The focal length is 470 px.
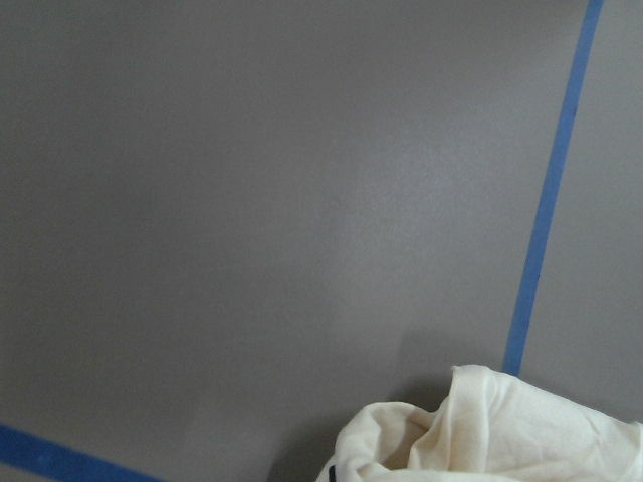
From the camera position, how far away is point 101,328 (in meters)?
0.161

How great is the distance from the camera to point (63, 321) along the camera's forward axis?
0.158 metres

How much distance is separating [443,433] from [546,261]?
0.107 m

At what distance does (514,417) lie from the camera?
0.192m

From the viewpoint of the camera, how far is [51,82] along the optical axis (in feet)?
0.561

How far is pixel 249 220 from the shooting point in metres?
0.187

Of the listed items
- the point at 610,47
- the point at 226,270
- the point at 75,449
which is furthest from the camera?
the point at 610,47

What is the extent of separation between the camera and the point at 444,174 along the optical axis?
22.5cm

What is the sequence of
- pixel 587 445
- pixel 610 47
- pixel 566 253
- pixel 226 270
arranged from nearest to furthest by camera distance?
pixel 226 270 → pixel 587 445 → pixel 566 253 → pixel 610 47

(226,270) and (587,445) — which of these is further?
(587,445)

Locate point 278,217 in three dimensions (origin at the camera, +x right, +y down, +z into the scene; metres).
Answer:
(-0.018, -0.011, 0.192)

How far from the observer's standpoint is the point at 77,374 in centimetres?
15.6

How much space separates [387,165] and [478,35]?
9.9 cm

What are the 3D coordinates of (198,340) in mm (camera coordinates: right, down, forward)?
(-45, 36, 171)

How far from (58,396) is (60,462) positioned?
2.1cm

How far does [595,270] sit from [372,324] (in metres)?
0.134

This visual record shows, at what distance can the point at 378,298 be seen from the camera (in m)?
0.199

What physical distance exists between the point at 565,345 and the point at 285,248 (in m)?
0.147

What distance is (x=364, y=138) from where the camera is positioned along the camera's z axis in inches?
8.38

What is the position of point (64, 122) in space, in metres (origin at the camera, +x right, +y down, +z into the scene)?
(-0.094, -0.044, 0.170)

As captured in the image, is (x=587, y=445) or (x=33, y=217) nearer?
(x=33, y=217)

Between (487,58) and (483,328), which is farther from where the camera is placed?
(487,58)

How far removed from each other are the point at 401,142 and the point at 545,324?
11.3cm
